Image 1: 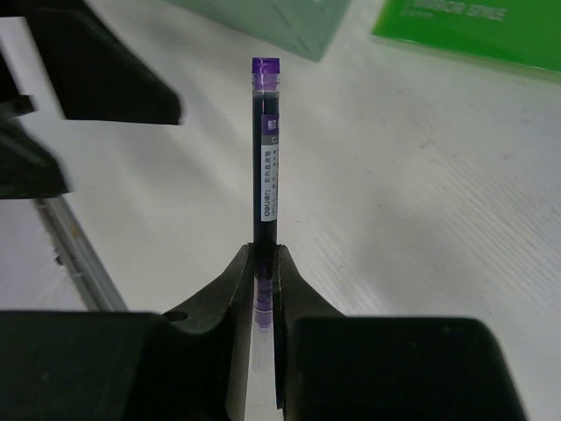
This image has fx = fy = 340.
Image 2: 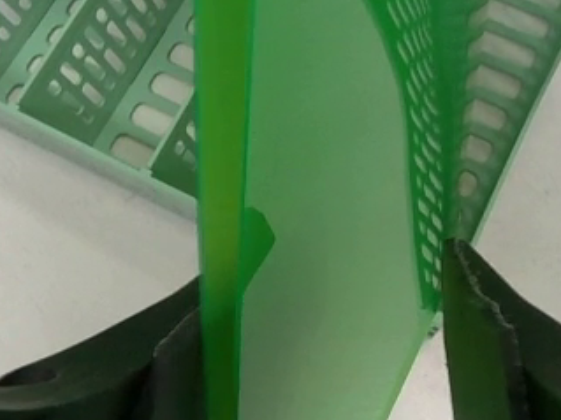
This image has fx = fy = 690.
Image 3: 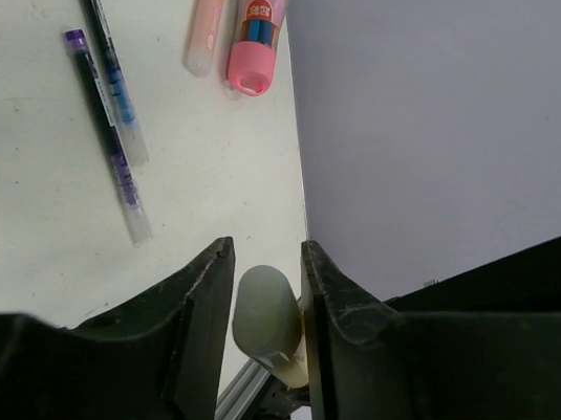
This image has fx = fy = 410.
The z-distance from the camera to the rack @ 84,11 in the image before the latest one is 388 mm.
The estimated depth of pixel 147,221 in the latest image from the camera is 300 mm.
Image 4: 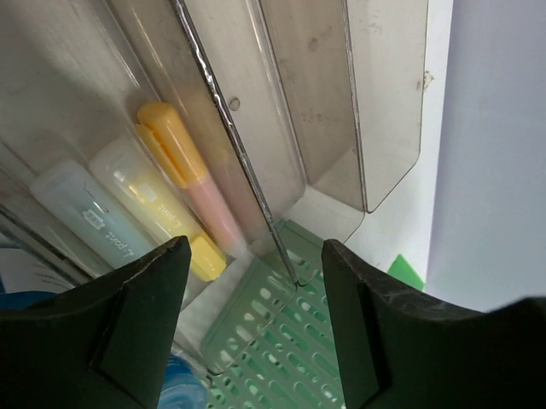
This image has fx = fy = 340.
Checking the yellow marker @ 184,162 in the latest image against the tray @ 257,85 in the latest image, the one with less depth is the yellow marker.
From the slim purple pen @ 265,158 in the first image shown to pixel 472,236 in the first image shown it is 156 mm.
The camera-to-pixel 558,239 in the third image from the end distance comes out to 396 mm.
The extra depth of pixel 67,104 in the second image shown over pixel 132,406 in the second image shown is 338 mm.
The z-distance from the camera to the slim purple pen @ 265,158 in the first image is 124 mm.
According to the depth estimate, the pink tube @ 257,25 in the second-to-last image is 374 mm from the camera.
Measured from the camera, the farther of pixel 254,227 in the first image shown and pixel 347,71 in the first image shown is pixel 347,71 in the first image shown.
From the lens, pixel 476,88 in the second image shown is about 422 mm away.
